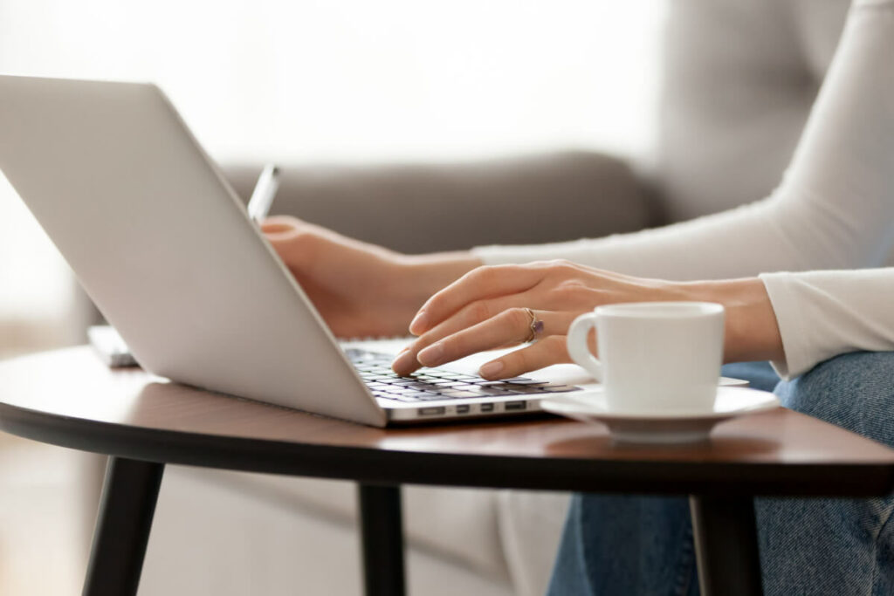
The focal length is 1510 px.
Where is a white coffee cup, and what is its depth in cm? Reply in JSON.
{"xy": [654, 354], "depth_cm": 83.6}
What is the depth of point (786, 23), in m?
2.083
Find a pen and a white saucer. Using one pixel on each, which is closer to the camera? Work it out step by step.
Pen: at (264, 193), depth ≈ 147.3 cm
White saucer: at (663, 419), depth ≈ 81.9 cm
Comparison: 81.9 < 147.3
Closer: white saucer
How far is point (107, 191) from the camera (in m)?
0.985
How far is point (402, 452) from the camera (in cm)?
83.4
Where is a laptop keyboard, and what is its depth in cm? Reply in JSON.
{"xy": [438, 382], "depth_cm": 102.4}
